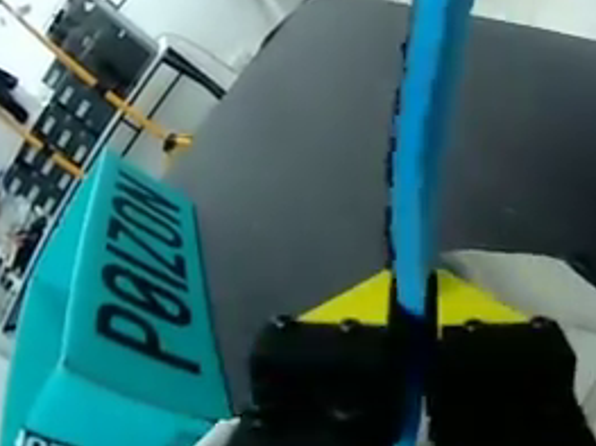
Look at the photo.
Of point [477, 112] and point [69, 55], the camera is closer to point [477, 112].
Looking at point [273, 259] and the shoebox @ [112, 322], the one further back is point [273, 259].
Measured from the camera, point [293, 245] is 452 millimetres away.
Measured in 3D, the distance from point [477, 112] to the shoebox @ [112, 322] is 353 millimetres.
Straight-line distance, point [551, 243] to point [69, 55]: 2646 millimetres.
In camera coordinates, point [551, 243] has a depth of 243 millimetres.
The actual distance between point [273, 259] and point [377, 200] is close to 133 millimetres.
